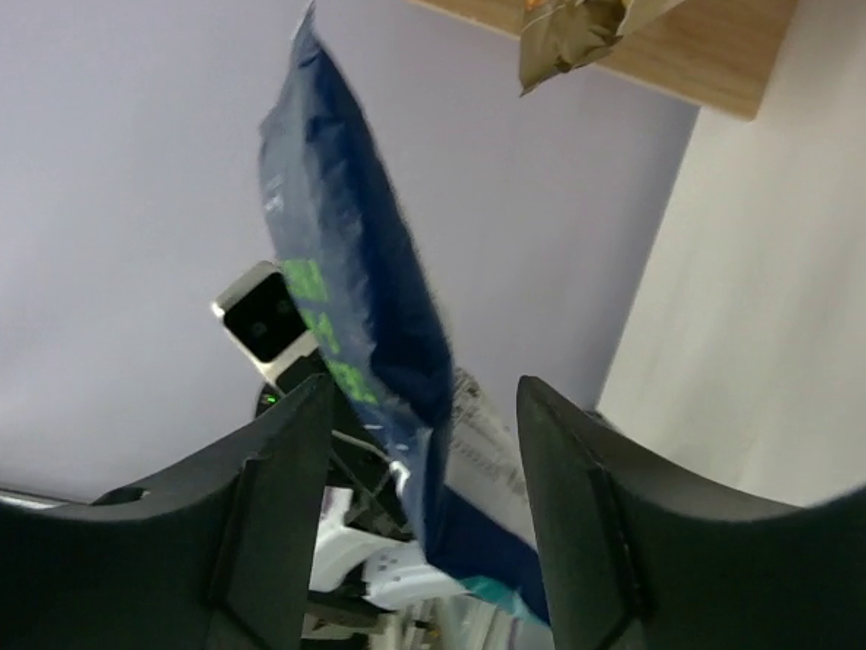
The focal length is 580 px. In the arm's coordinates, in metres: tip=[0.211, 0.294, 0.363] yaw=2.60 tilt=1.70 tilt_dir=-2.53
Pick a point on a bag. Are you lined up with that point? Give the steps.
Bag: at (353, 294)
Spot straight below the gripper: (423, 389)
Error right in the image ≈ 0.020 m, after correcting for the viewing angle (in raw pixels, the point is left of the landing spot)
Error up in the image ≈ -0.001 m
Image right, in the arm's axes = (cos(yaw), sin(yaw)) = (cos(2.60), sin(2.60)) = (-0.857, 0.516)
Image up, in the arm's axes = (-sin(yaw), cos(yaw)) = (-0.516, -0.857)
Move = error right × image right + error up × image up = 0.020 × (-0.857, 0.516) + (-0.001) × (-0.516, -0.857) = (-0.017, 0.011) m
Goal = tip + move = (0.211, 0.294) + (-0.017, 0.011) = (0.194, 0.305) m
Length of the move = √((-0.017)² + 0.011²) = 0.02025 m
Lined up (within 0.02 m)? 0.02025 ≥ 0.02, so no
